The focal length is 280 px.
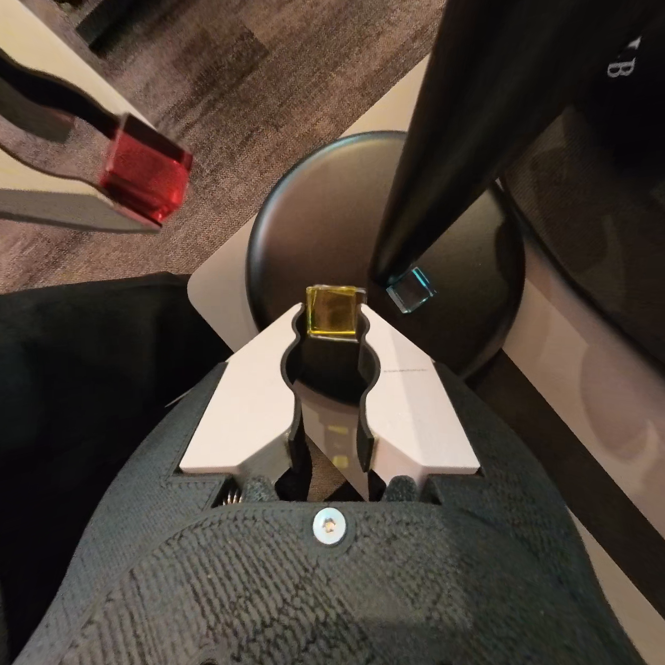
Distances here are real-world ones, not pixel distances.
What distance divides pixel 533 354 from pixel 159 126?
1.28 m

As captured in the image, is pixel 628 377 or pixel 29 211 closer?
pixel 29 211

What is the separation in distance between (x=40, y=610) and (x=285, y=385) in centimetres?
21.1

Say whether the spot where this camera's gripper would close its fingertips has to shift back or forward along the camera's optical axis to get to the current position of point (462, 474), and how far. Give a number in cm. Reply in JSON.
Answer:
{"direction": "back", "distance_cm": 9.1}

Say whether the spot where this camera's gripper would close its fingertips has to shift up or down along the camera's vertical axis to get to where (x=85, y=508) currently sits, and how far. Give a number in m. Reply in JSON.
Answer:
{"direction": "down", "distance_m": 0.137}

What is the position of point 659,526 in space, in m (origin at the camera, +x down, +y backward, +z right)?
(0.181, -0.260, 0.305)

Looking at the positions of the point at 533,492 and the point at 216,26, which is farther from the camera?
the point at 216,26

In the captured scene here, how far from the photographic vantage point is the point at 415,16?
927mm

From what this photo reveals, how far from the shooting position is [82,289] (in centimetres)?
29.9

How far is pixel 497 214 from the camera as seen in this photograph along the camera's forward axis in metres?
0.23

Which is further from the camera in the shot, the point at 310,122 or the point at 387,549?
the point at 310,122

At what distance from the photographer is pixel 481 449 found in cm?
6.7

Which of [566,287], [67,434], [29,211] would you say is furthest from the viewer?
[566,287]

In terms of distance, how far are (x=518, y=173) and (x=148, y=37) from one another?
1.38 metres

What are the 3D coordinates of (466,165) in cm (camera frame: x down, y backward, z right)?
(-3.8, -6.4, 3.1)

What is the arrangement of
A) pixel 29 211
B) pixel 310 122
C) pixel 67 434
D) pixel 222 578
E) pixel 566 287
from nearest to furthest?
pixel 222 578 → pixel 29 211 → pixel 67 434 → pixel 566 287 → pixel 310 122

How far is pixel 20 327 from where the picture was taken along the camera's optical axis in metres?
0.23

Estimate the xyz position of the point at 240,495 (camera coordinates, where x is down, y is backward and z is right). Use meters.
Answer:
(0.038, -0.066, -0.022)

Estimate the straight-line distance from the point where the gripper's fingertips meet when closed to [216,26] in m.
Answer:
1.36

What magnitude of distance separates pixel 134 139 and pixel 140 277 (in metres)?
0.33

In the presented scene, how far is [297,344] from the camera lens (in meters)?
0.10

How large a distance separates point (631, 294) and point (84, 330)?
49.8 cm

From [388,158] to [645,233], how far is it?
0.776ft

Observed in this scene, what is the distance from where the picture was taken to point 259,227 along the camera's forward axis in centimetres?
23.7

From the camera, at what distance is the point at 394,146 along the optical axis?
22.8 centimetres

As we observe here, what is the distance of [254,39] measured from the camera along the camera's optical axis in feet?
3.10

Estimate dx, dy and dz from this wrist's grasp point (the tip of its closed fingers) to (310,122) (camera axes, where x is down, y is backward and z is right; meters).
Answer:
(-0.696, -0.791, -0.074)
